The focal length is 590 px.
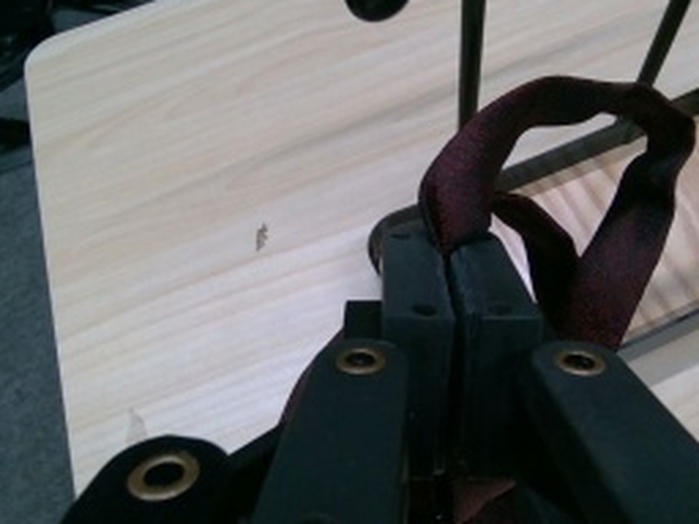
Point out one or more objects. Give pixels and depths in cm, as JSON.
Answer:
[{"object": "strap", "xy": [563, 151], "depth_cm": 28.0}]

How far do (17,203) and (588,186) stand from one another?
1.24 meters

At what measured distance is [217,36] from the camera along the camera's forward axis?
0.40m

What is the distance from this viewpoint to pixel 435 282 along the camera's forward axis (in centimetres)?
9.4

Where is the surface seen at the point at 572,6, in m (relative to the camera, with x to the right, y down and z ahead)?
(0.138, -0.158, 0.357)

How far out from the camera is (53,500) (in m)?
0.92

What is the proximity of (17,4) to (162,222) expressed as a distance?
1381mm

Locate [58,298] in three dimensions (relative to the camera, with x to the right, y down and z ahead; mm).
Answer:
(-148, 19, 315)

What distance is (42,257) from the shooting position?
116.1 centimetres

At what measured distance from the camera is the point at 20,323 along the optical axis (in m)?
1.10

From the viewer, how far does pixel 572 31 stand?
0.35 meters

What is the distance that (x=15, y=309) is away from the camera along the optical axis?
3.662 feet

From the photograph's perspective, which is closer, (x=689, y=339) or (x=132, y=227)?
(x=689, y=339)

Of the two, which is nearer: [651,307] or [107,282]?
[651,307]

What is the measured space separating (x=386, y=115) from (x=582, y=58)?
119 millimetres

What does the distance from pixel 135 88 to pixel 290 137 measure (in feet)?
0.38

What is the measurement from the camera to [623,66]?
1.074 ft

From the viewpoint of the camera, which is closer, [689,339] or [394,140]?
[689,339]
